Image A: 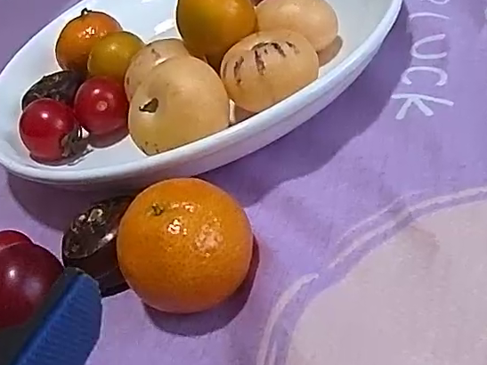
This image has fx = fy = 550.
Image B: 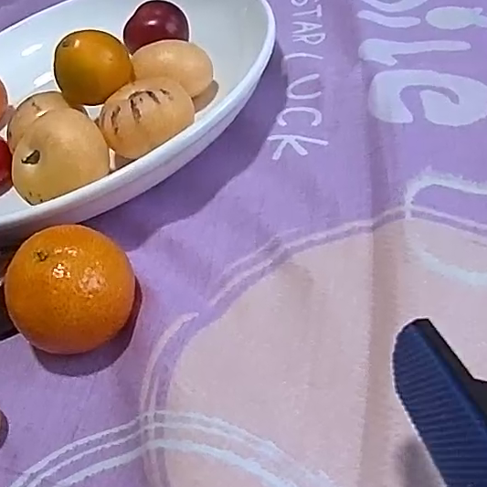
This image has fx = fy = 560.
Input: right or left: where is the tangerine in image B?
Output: left
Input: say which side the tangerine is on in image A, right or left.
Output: left
